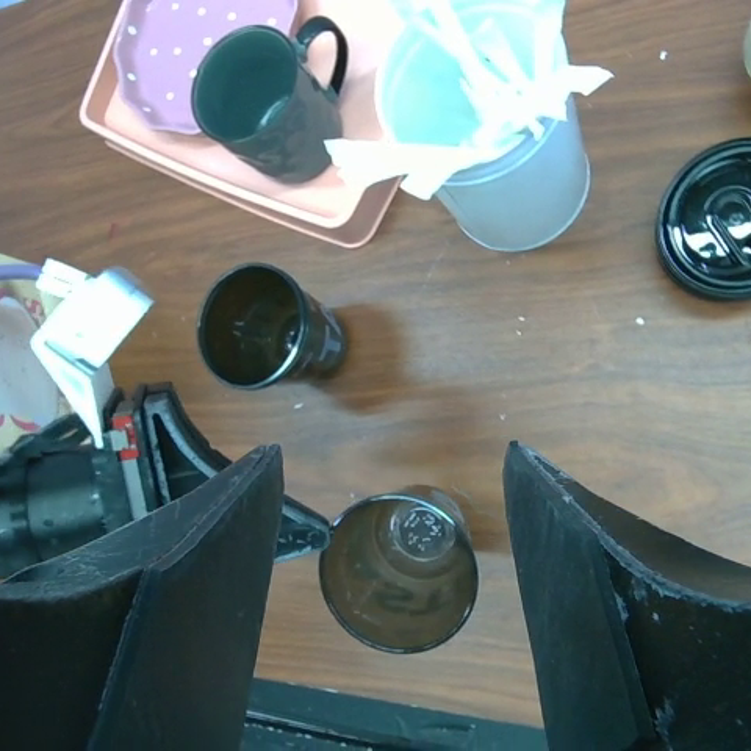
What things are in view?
There are dark cups, a mug, pink trays, a purple polka-dot dish, a bucket with white strips, a black lid and robot grippers on a table.
Does the plain black cup located at x=265, y=324 lie closer than 20 centimeters to the tips of the claw?
no
Determine the left-right offset of the round black lid located at x=742, y=216 from the fingertips. Measure in centimeters.
right: 21 centimeters
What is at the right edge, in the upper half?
It is a round, glossy black lid with a raised handle.
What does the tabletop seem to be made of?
It seems to be wood or a wood-look laminate.
remaining gripper advance to the round black lid located at x=742, y=216? Measure in centimeters.
approximately 23 centimeters
